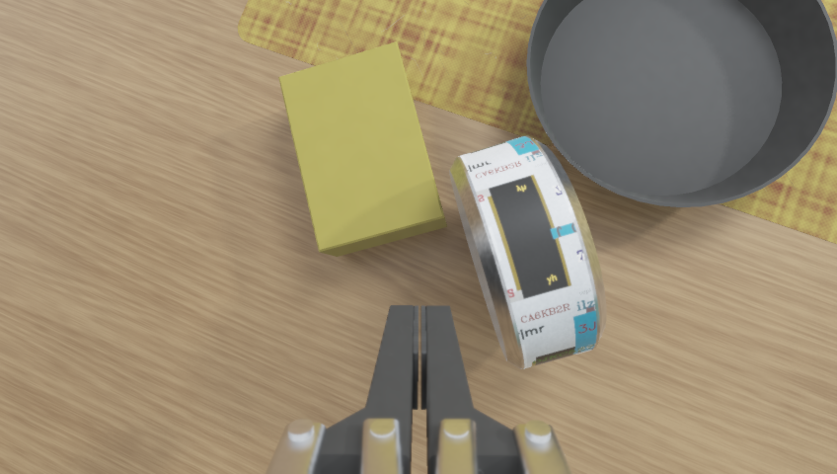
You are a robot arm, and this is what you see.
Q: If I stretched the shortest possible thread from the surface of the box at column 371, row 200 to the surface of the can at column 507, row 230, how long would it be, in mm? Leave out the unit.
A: 7
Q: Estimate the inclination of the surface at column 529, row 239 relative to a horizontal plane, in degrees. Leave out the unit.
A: 3
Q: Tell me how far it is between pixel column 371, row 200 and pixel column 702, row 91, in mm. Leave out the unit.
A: 162
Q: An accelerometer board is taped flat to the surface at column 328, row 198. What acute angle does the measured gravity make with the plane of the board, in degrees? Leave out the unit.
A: 90
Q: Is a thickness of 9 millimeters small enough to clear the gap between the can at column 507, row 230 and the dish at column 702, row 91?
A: yes
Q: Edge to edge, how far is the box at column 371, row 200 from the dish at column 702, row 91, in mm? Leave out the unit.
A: 50
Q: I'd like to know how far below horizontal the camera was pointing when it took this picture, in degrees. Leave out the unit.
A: 81
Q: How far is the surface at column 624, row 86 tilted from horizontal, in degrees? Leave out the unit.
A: 0
